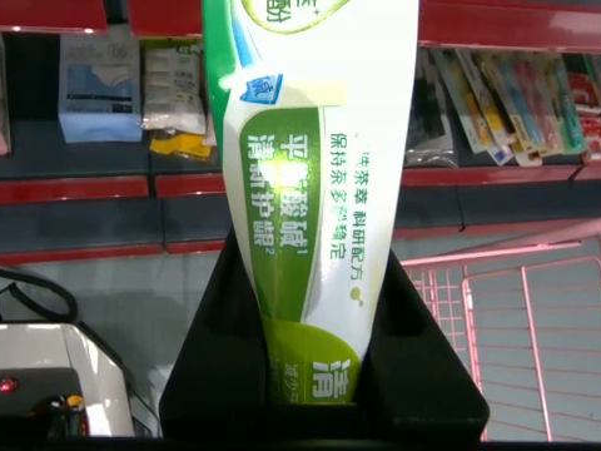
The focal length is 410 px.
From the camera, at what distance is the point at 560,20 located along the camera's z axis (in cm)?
37.7

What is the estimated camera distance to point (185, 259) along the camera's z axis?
1.110 m

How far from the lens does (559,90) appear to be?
89.4cm

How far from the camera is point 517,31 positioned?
377mm

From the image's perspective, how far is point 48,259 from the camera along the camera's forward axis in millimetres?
978

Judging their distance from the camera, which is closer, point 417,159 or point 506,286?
point 417,159

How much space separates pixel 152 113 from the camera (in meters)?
0.635

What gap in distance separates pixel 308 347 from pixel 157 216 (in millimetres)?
1018

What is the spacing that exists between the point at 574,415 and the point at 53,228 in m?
1.615

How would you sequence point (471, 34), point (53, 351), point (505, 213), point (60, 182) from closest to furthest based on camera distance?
point (471, 34) < point (60, 182) < point (53, 351) < point (505, 213)

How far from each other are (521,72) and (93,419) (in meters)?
1.122

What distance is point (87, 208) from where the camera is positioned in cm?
98.1

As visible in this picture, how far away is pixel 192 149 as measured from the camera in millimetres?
676

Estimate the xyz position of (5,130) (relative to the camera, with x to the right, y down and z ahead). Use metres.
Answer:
(-0.455, -0.146, 0.588)

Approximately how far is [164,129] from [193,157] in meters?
0.065

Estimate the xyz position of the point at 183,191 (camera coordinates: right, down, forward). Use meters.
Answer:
(-0.206, -0.058, 0.695)

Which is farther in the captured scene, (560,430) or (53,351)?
(560,430)

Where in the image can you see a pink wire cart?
[549, 312]
